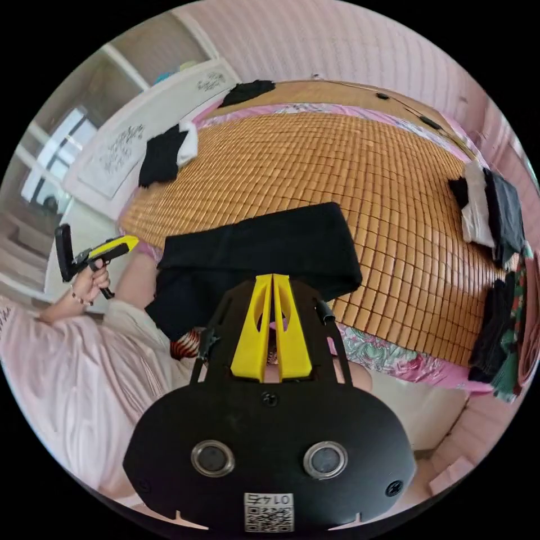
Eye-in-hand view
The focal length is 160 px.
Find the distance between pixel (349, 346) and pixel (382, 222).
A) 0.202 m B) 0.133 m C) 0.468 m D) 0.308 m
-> D
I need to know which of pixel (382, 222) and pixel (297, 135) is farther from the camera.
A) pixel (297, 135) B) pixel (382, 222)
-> A
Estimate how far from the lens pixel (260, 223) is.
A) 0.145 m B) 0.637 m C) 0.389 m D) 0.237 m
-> C
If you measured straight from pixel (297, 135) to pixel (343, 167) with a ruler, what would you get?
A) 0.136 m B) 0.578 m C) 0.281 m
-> C
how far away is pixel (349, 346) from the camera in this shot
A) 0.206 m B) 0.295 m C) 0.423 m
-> B
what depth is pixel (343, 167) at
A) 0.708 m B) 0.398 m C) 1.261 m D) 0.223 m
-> B
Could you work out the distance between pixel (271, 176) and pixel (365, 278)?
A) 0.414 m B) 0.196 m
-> A
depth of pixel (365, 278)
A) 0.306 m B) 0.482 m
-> A
